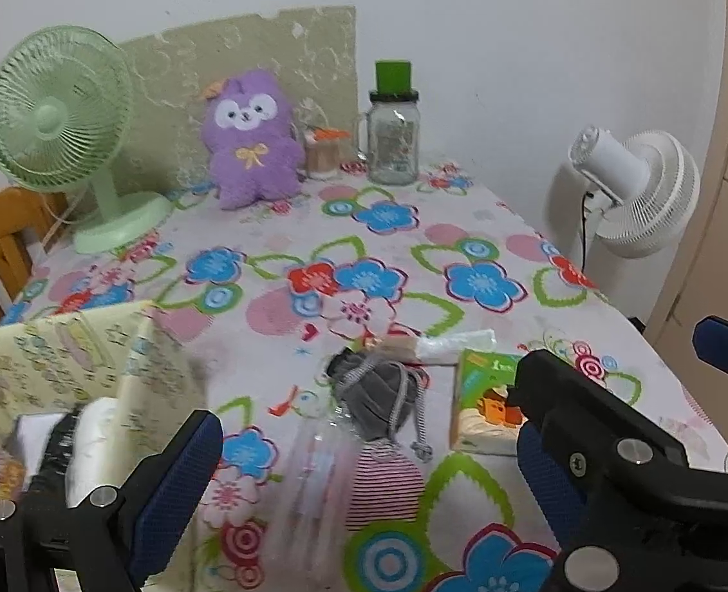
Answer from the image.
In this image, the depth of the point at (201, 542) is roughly 186 millimetres.
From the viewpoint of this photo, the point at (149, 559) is 61 millimetres away.
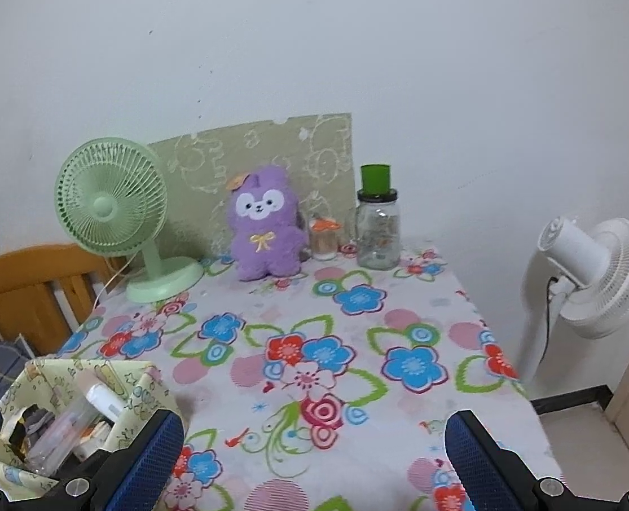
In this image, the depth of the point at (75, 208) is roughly 492 millimetres.
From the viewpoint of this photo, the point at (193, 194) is 730 millimetres away.
